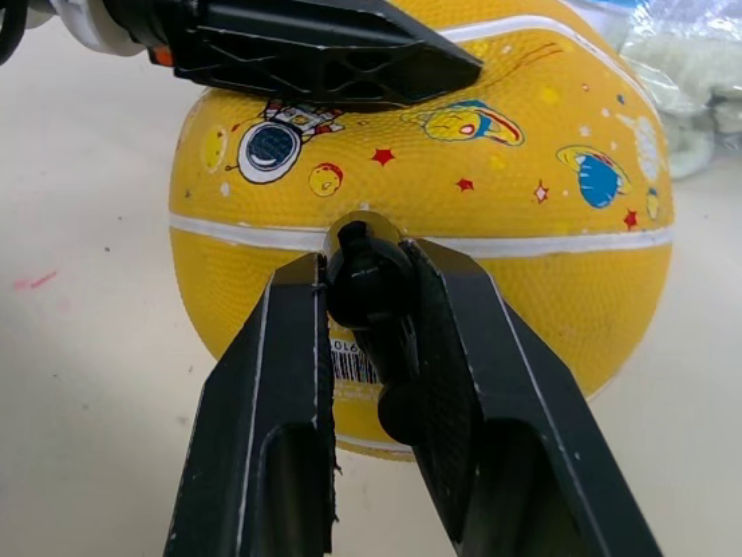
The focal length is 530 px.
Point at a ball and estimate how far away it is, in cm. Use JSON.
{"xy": [528, 221], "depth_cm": 11.9}
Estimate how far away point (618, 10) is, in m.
0.377
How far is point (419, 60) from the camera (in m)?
0.128
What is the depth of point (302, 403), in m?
0.061
